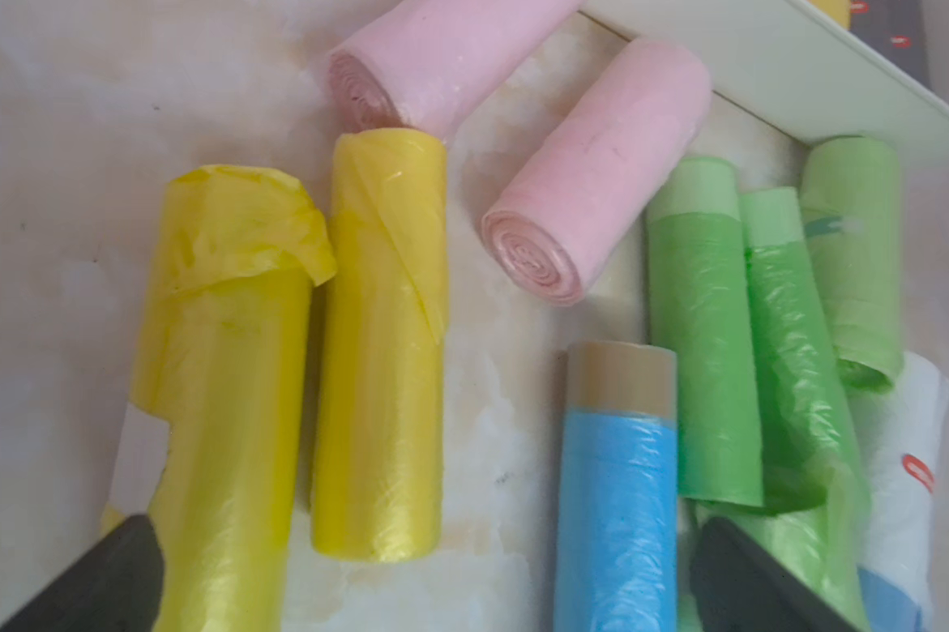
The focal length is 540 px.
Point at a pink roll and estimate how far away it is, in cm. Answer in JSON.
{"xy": [569, 206], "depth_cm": 21.2}
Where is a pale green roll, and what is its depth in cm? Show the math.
Position in the image: (850, 189)
Edge pixels: (849, 137), (853, 389)
Size in the image = sqrt((853 - 849)^2 + (389 - 137)^2) = 252 px
Physical size ≈ 13.6 cm
Distance from the camera = focal length * physical size / size in the image = 540 * 13.6 / 252 = 29.1 cm
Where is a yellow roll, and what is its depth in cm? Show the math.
Position in the image: (386, 324)
Edge pixels: (324, 343), (443, 347)
Size in the image = sqrt((443 - 324)^2 + (347 - 343)^2) = 119 px
Physical size ≈ 3.8 cm
Distance from the camera = focal length * physical size / size in the image = 540 * 3.8 / 119 = 17.2 cm
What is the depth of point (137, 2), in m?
0.21
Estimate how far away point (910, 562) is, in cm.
24.6
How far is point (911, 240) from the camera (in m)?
0.39
